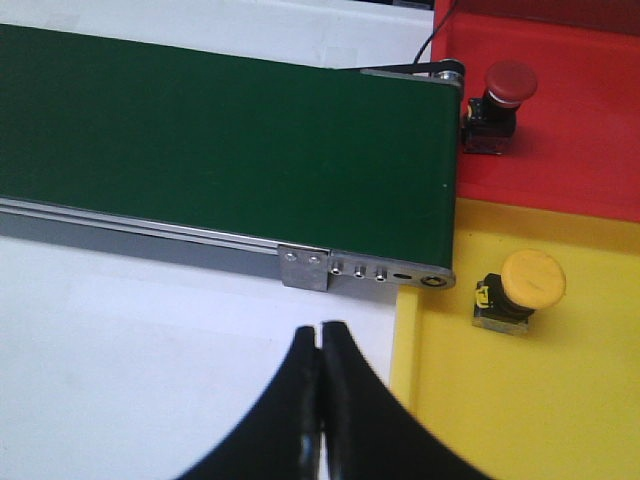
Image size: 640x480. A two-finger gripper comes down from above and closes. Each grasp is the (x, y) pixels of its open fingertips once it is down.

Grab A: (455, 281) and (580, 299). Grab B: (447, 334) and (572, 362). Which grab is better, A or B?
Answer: A

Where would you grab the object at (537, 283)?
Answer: [[482, 260], [555, 328]]

